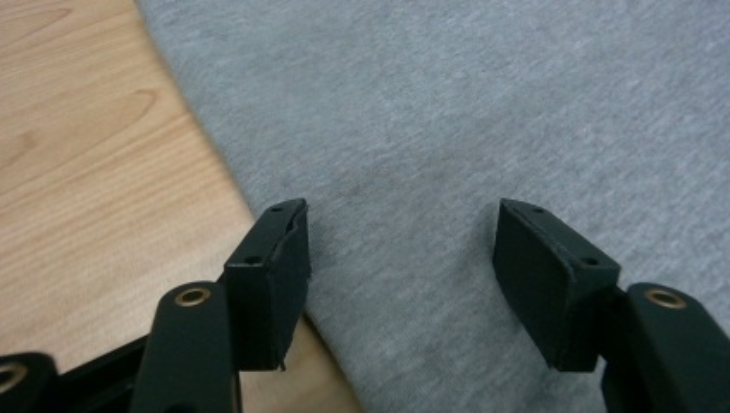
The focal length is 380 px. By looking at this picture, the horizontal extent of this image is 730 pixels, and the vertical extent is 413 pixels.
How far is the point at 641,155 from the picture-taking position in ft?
0.358

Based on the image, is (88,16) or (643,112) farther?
(88,16)

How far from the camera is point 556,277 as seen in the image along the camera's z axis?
0.231 ft

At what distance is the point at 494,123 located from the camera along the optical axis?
0.116 m

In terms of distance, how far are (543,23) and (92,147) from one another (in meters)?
0.175

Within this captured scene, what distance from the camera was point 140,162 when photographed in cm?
12.5

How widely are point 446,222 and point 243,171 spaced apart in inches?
2.33

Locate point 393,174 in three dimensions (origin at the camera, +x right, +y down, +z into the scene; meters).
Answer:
(0.008, -0.009, 0.104)

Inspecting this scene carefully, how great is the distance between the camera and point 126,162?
4.92 inches

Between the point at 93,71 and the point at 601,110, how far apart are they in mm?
184

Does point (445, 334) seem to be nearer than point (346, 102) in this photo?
Yes

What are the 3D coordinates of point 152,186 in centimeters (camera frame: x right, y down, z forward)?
(-6.9, -0.7, 12.1)

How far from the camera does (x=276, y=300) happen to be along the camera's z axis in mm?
69

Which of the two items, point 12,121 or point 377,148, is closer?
point 377,148

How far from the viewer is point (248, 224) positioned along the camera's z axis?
11.2cm

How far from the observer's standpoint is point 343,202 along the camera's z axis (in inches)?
3.95

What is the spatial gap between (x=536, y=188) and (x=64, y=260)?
13.8cm

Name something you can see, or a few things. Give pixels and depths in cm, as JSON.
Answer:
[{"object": "cloth", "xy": [482, 104], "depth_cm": 12.1}]
